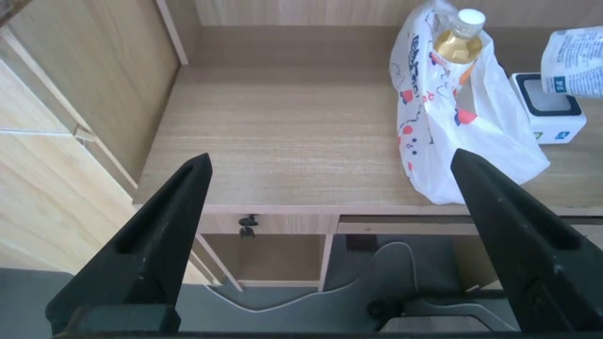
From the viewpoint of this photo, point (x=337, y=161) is 0.44 meters away.
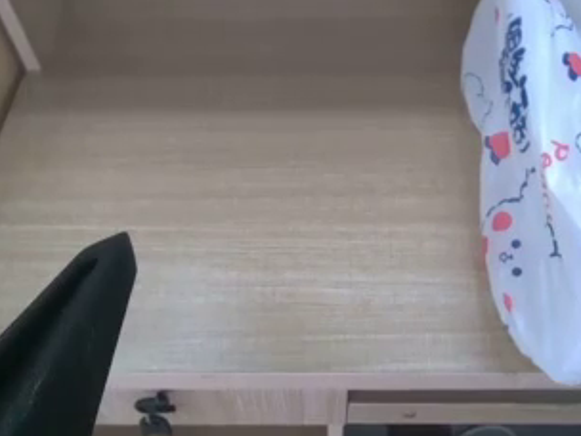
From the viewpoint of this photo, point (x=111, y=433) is 0.65 meters away.
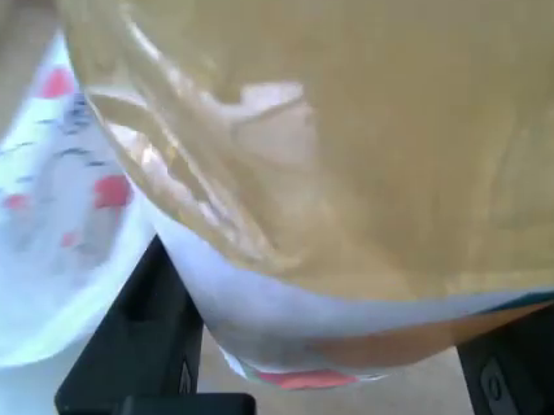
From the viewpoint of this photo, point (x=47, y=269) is 0.36 meters away.
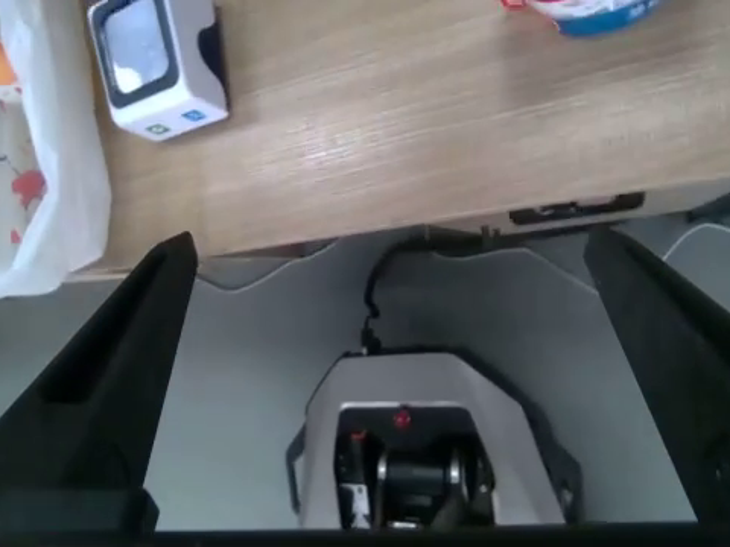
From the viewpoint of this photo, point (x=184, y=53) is 0.36 meters away.
